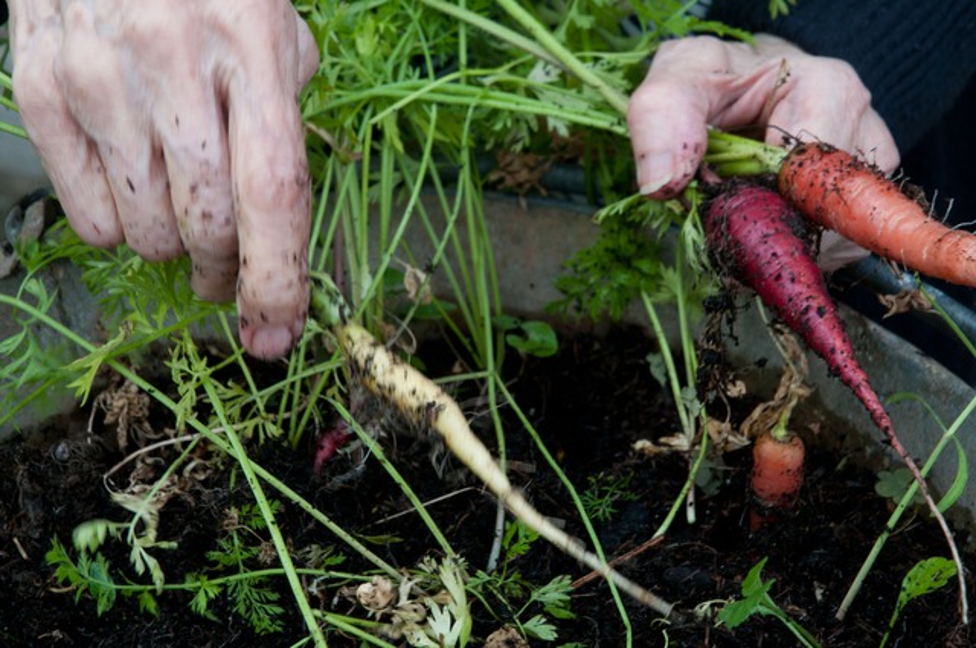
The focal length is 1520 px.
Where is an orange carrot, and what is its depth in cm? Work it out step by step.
Location: (775, 474)
Edge pixels: (755, 529), (786, 432)
Span in the image = √((786 − 755)² + (529 − 432)²) = 102 px
Actual span ≈ 2.9 cm
Distance from the camera = focal length × actual span ÷ span in the image = 1520 × 2.9 ÷ 102 = 43.2 cm
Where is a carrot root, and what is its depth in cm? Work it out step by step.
Location: (801, 305)
Edge pixels: (732, 191), (966, 621)
Span in the image = √((966 − 732)² + (621 − 191)²) = 490 px
Actual span ≈ 13.8 cm
Distance from the camera = focal length × actual span ÷ span in the image = 1520 × 13.8 ÷ 490 = 42.8 cm
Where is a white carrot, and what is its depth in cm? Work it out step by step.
Location: (456, 435)
Edge pixels: (313, 301), (667, 615)
Span in the image = √((667 − 313)² + (615 − 301)²) = 473 px
Actual span ≈ 12.6 cm
Distance from the camera = focal length × actual span ÷ span in the image = 1520 × 12.6 ÷ 473 = 40.5 cm
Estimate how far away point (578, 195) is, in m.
0.527
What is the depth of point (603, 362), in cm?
51.9
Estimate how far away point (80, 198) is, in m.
0.381
